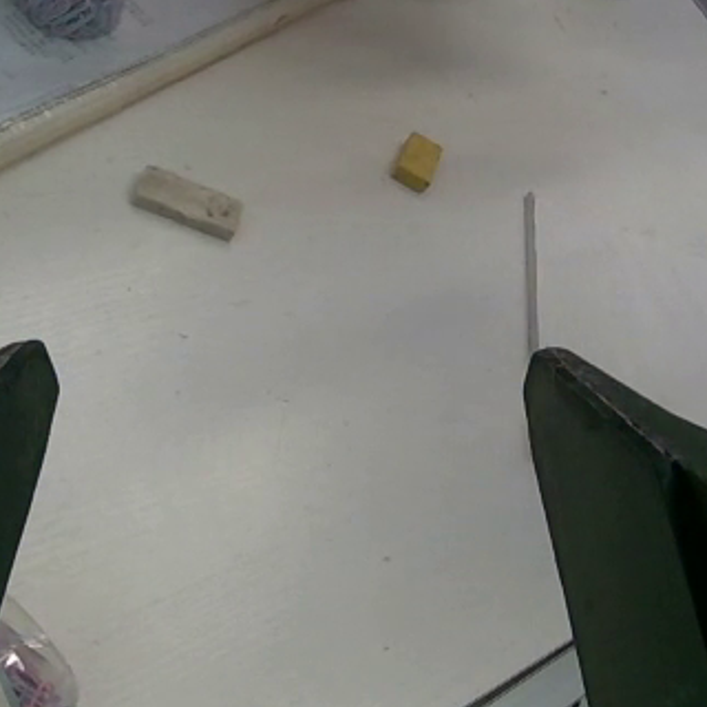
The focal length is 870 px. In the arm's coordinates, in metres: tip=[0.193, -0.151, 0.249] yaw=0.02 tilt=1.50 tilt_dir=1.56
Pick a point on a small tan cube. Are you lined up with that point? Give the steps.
Small tan cube: pixel (418, 157)
Where the gripper would land if it went straight down: (59, 638)
Error right in the picture: about 0.160 m
Error up in the picture: about 0.279 m
Picture right, in the arm's axes = (cos(yaw), sin(yaw)) = (cos(0.02), sin(0.02)) = (1.000, 0.020)
Picture up, in the arm's axes = (-sin(yaw), cos(yaw)) = (-0.020, 1.000)
Move = error right * picture right + error up * picture up = 0.160 * (1.000, 0.020) + 0.279 * (-0.020, 1.000) = (0.154, 0.282) m
Goal = tip + move = (0.193, -0.151) + (0.154, 0.282) = (0.347, 0.131) m
Distance to move = sqrt(0.154^2 + 0.282^2) = 0.321 m
Lined up (within 0.02 m)? 0.321 >= 0.02, so no
